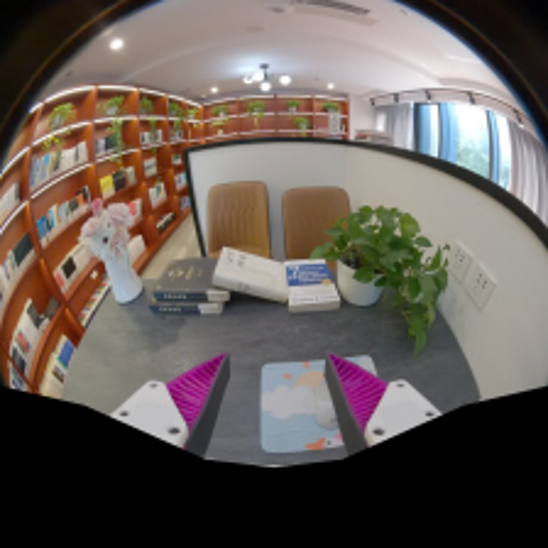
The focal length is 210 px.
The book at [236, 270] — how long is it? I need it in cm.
19.3cm
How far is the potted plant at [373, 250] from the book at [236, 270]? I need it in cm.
36.1cm
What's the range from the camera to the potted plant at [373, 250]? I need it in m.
0.376m
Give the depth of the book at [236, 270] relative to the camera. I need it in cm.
58.4cm
